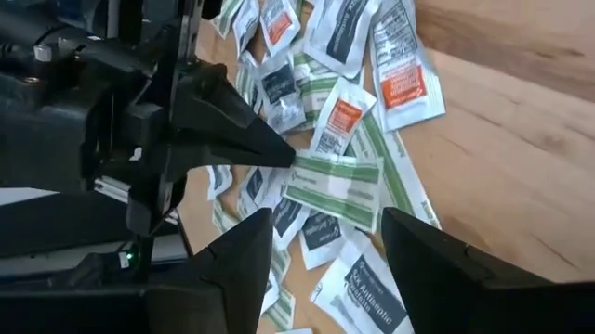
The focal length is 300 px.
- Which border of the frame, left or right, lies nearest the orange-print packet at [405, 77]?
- right
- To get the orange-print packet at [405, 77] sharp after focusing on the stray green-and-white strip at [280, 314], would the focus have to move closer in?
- yes
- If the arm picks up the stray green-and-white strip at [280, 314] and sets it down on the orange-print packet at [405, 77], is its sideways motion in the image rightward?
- yes
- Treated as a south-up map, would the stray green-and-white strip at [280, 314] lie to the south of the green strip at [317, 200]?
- no
